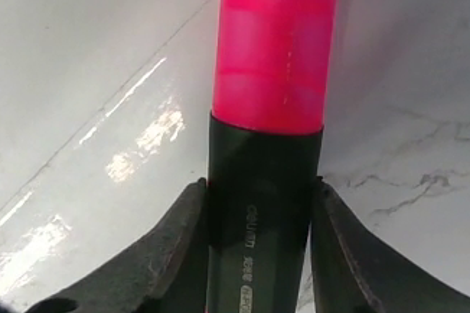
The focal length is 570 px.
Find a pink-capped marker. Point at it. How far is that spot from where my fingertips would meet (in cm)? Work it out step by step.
Where the fingertips would meet: pixel (259, 195), depth ≈ 14.9 cm
Pink-capped marker: pixel (274, 25), depth ≈ 12.3 cm
Forward = object depth - fingertip depth = 12.3 - 14.9 = -2.6 cm
Right of the fingertips ≈ 0.4 cm
Down from the fingertips ≈ -4.1 cm
Distance = sqrt(forward^2 + right^2 + down^2) = sqrt((-2.6)^2 + 0.4^2 + (-4.1)^2) = 4.9 cm
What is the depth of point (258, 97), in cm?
12.7
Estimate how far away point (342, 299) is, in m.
0.075
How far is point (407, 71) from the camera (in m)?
0.152
